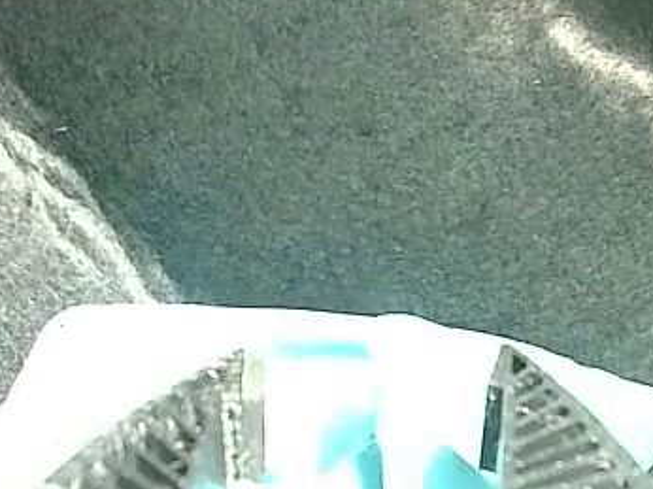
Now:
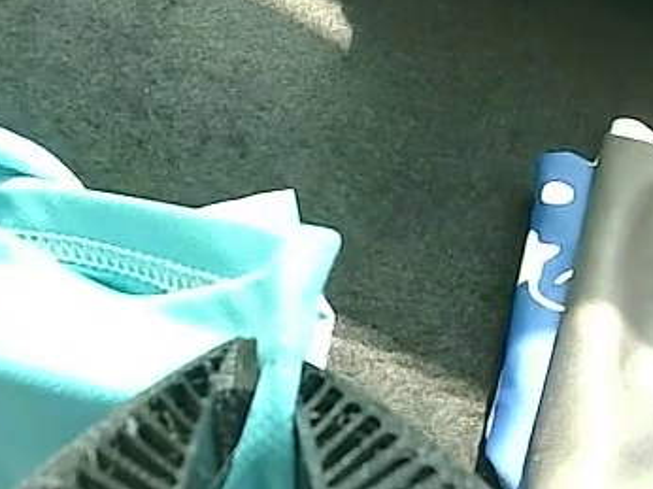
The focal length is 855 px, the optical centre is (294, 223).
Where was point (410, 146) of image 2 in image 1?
out of view
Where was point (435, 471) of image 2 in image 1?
on the gripper
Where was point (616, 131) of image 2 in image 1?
out of view
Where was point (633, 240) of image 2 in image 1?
out of view
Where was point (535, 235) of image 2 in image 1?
out of view
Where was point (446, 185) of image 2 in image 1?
out of view
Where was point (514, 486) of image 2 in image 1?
out of view
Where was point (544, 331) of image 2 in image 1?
out of view
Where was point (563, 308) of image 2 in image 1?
out of view
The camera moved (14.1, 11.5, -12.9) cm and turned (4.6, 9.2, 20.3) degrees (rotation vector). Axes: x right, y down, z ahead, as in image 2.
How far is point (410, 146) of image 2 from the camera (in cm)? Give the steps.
Match in image 1: out of view, so can't triangulate
Depth ≈ 35.2 cm
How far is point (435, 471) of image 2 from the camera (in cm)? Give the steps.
Match in image 1: it moves with the camera, so can't triangulate
Depth ≈ 10.3 cm
